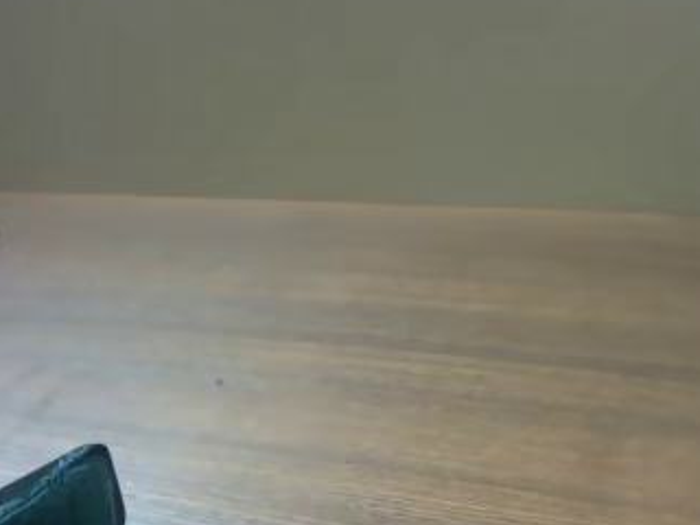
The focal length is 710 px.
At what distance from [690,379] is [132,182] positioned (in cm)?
60.7

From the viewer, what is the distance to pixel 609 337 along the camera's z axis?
43.4 cm

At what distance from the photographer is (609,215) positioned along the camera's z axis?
58.5cm

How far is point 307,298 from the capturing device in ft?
1.780

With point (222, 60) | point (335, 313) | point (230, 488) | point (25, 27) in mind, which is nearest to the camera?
point (230, 488)

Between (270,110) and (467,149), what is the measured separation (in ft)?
0.633

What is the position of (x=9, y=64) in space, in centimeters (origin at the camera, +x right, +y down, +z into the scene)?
(-34.0, -20.4, 78.3)

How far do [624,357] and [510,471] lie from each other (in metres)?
0.115

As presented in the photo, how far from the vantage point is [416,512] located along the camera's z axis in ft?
1.119

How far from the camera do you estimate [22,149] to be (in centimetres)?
83.5

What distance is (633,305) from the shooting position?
0.459m

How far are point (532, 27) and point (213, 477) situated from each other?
0.399 metres

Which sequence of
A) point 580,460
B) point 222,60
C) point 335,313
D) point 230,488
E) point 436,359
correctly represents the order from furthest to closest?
point 222,60, point 335,313, point 436,359, point 230,488, point 580,460

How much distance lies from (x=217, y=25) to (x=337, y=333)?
1.090ft

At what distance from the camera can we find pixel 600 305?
0.466 meters

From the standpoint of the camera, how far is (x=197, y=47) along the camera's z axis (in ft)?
2.237

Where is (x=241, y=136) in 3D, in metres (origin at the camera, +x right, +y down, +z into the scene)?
(-0.101, -0.122, 0.711)

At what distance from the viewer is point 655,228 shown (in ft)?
1.809

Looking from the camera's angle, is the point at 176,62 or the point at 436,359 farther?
the point at 176,62

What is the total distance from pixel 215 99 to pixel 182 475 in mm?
407

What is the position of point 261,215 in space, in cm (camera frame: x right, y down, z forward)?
(-8.0, -4.5, 70.1)

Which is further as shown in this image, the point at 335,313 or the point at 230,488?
the point at 335,313

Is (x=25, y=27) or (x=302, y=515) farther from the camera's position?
(x=25, y=27)
